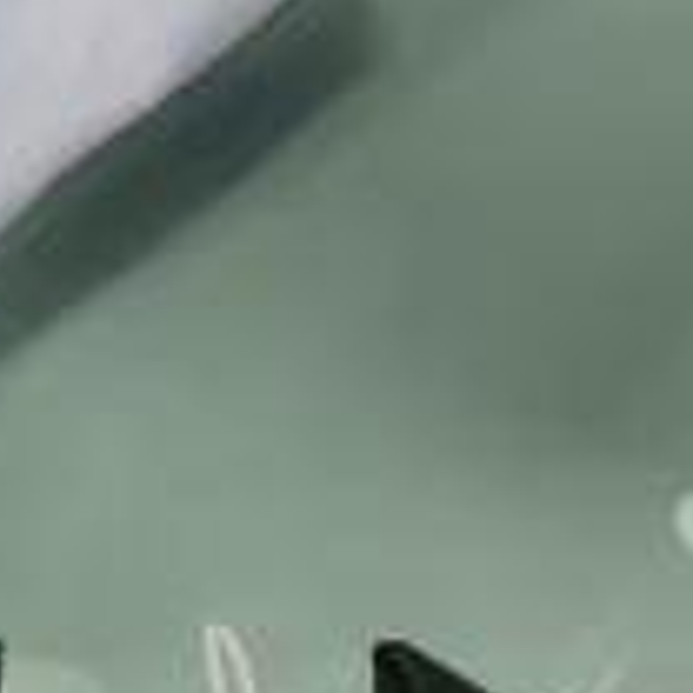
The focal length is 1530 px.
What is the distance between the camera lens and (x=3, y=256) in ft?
0.768

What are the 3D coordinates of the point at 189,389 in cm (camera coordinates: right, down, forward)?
(-2.3, 0.6, 22.5)

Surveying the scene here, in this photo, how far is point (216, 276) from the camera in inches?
8.41

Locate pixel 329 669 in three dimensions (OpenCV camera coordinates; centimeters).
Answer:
(-0.3, 4.9, 23.2)

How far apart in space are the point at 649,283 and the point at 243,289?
57mm

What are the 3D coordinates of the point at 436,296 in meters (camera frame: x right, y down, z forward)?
(0.011, -0.006, 0.198)

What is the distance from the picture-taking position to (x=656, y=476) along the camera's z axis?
0.634ft

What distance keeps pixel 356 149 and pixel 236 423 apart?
0.159 ft

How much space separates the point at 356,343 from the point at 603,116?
0.047m

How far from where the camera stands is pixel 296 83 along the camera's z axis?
7.70 inches

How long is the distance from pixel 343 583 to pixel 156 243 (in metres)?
0.057

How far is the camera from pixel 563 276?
0.188 metres

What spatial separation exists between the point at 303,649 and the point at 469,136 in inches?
3.47

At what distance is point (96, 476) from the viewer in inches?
9.53

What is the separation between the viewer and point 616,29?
173 mm

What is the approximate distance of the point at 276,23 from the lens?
0.636 feet

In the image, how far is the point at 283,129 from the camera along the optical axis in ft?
0.653

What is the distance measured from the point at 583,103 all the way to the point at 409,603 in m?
0.078
